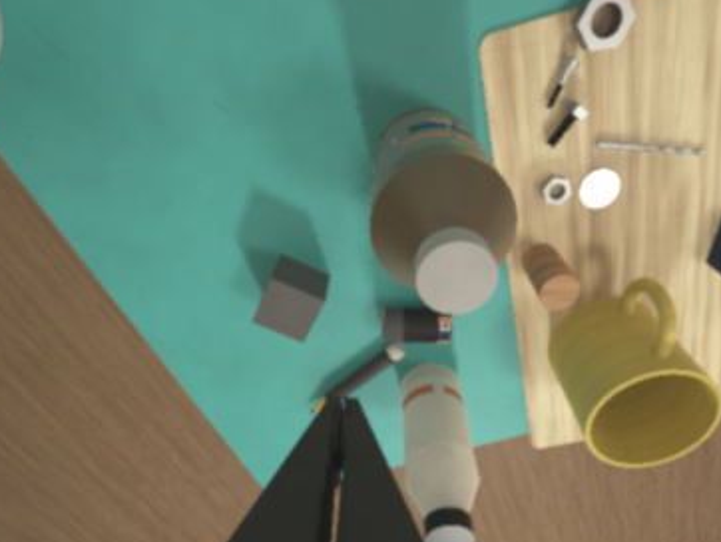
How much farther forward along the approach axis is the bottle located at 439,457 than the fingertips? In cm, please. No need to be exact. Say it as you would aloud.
eleven centimetres
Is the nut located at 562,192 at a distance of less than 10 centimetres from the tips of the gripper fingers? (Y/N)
N
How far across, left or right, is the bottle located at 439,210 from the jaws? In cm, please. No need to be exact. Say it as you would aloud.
right: three centimetres
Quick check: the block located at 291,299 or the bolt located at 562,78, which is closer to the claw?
the block
